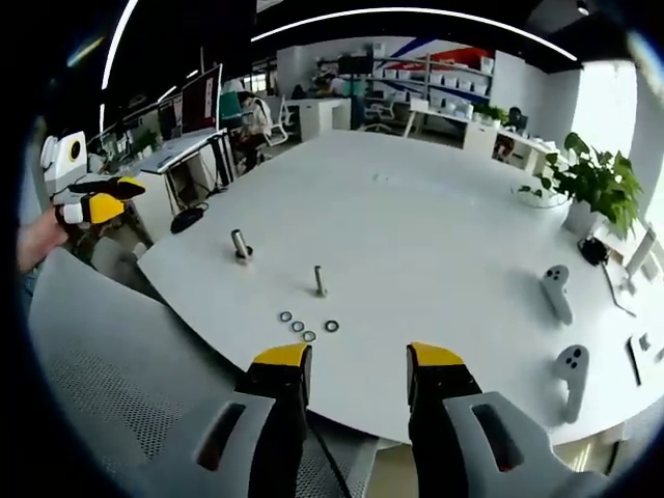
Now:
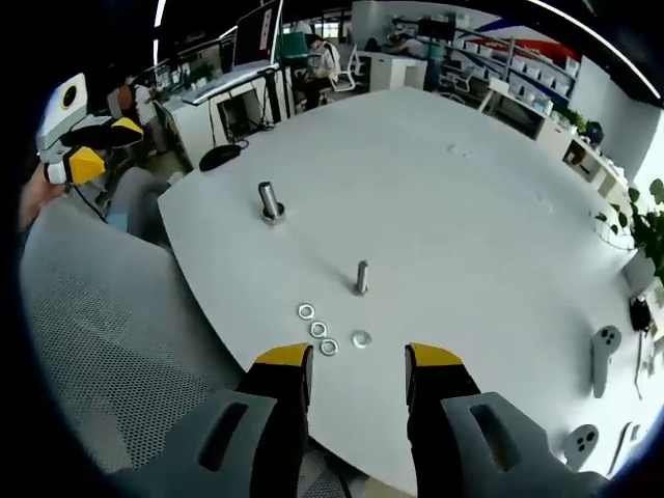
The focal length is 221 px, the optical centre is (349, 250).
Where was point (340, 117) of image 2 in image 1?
[281, 170]
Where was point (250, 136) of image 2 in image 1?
[208, 199]
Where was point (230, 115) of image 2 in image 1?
[178, 183]
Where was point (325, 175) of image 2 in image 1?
[278, 220]
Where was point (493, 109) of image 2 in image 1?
[419, 128]
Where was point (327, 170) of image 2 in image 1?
[279, 216]
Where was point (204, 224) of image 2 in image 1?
[188, 274]
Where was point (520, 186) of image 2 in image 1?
[442, 188]
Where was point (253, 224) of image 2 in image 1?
[229, 266]
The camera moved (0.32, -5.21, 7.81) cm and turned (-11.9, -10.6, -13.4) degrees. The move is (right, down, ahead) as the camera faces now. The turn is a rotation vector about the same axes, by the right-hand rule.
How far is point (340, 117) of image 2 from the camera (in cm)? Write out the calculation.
Match in image 1: (281, 170)
Lens distortion: too large to triangulate
Depth: about 54.5 cm
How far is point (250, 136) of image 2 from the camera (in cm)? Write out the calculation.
Match in image 1: (208, 199)
Lens distortion: too large to triangulate
Depth: about 49.8 cm
